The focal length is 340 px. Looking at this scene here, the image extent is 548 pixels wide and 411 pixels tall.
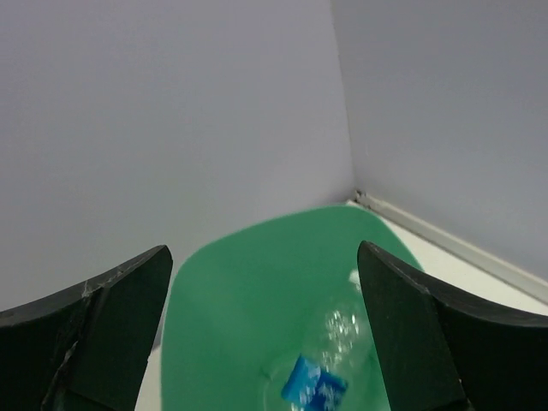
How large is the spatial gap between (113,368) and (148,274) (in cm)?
3.4

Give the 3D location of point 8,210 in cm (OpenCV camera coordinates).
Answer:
(-30.4, 0.2, 38.1)

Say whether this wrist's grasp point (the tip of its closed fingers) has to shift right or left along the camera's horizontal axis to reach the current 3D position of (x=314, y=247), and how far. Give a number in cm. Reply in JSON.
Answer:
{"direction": "right", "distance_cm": 4.6}

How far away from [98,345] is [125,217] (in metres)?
0.41

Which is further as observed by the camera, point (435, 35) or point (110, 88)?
point (435, 35)

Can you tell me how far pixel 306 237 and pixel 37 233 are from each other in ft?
1.08

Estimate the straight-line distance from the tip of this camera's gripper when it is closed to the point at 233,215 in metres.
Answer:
0.43

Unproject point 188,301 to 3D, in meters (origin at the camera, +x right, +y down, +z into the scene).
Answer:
(-0.080, 0.086, 0.309)

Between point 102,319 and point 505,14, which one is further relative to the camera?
point 505,14

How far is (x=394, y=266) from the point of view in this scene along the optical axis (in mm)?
111

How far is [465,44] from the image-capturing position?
396 mm

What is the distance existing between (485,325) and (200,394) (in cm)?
28.5

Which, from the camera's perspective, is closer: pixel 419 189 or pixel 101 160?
pixel 101 160

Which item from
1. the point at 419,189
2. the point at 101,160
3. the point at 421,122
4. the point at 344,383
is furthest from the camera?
the point at 419,189

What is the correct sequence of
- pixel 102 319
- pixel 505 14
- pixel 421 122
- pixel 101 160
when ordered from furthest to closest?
1. pixel 421 122
2. pixel 101 160
3. pixel 505 14
4. pixel 102 319

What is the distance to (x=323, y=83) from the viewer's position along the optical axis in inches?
22.27

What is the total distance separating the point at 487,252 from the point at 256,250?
0.42 metres

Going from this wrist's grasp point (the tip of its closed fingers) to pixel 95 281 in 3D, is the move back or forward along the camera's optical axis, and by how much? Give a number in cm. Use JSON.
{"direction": "back", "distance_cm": 4.8}

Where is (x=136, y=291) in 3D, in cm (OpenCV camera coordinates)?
(-4.6, 2.8, 11.2)

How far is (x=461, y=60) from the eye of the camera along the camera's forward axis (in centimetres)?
40.9

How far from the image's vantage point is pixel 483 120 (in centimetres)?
43.1

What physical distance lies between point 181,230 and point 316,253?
25.1 centimetres

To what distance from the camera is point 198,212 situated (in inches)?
20.80

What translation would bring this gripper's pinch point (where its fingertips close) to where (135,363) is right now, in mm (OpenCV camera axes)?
(-41, 33, -37)

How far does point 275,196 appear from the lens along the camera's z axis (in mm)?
607

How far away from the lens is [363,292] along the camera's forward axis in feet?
0.47

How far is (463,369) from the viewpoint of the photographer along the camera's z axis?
0.07m
